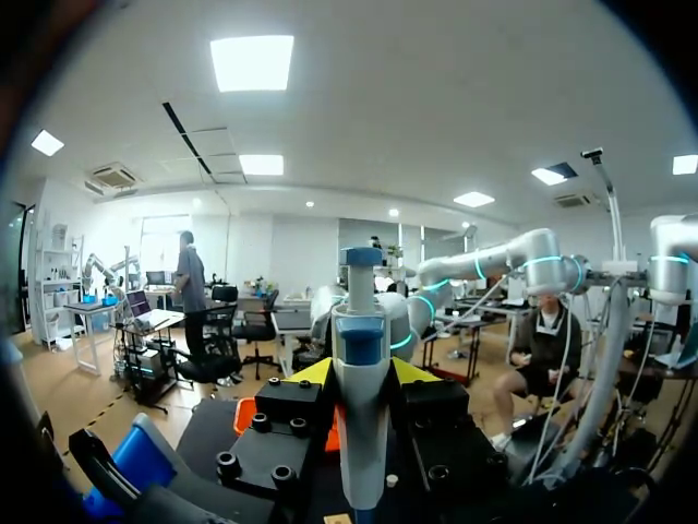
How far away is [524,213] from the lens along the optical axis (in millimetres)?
4405

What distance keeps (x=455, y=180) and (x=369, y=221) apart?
274.3 cm

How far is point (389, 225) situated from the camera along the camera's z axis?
5.813 meters

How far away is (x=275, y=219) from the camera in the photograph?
4907mm

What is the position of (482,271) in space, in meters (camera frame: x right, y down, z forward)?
(0.376, -0.006, 0.643)

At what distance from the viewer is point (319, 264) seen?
17.061ft

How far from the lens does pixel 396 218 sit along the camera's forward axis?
5.462m

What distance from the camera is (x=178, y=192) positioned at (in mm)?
2874

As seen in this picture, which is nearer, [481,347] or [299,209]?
[481,347]

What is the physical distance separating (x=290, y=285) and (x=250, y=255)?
1.126 m

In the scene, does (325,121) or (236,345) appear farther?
(325,121)

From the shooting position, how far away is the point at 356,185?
3699 mm

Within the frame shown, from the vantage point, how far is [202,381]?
1.185 m

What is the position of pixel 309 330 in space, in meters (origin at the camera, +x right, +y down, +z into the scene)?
(-0.392, 0.440, 1.726)

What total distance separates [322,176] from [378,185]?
3.185 ft

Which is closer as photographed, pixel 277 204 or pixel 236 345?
pixel 236 345

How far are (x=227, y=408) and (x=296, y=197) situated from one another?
388.3cm

